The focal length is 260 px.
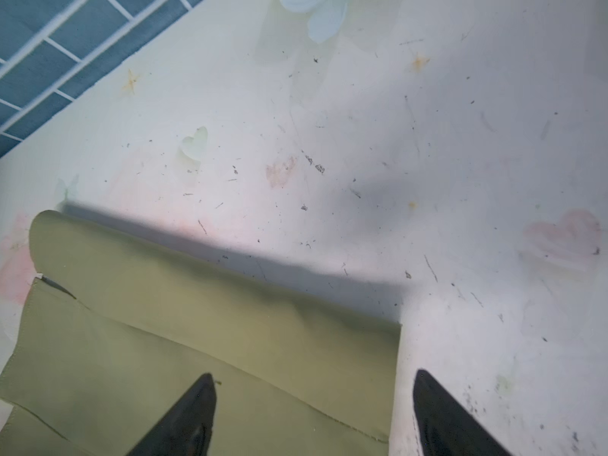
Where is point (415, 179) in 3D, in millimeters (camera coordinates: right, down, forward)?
(81, -32, 183)

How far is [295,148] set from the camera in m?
0.222

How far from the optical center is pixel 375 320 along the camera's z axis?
0.542 feet

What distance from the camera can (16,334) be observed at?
31.6 cm

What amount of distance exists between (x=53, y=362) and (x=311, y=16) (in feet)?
1.349

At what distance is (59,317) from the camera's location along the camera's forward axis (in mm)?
277

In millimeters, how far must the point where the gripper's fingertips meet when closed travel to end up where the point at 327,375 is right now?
76

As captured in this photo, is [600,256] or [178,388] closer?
[600,256]

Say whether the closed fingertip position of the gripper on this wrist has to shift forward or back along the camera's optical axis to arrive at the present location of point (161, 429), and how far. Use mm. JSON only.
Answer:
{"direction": "back", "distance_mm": 25}

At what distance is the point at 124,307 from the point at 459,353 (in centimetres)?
26.9

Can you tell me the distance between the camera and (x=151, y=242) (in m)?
0.246

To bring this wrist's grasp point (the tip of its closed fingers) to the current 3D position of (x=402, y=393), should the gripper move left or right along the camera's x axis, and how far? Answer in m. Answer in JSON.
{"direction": "right", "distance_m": 0.063}

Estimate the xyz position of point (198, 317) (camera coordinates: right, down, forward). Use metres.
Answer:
(-0.081, 0.066, 0.199)

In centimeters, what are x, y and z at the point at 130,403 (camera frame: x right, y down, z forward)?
(-15.5, 14.7, 22.8)

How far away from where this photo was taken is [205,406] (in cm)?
8.4

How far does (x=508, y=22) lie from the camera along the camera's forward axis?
7.06 inches

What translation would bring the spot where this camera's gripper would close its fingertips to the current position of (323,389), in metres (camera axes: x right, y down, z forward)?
(0.011, 0.043, 0.069)

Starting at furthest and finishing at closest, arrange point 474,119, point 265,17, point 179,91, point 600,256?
point 179,91, point 265,17, point 474,119, point 600,256

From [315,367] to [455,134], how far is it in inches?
6.92

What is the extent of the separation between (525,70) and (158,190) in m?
0.320

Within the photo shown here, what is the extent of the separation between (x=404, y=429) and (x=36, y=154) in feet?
1.707

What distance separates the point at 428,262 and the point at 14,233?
503mm

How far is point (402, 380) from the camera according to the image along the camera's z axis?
16.4 cm

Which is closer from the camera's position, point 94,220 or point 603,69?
point 603,69

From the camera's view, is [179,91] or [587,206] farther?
[179,91]

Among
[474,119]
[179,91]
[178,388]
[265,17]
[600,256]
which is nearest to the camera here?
[600,256]

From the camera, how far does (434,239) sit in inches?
6.78
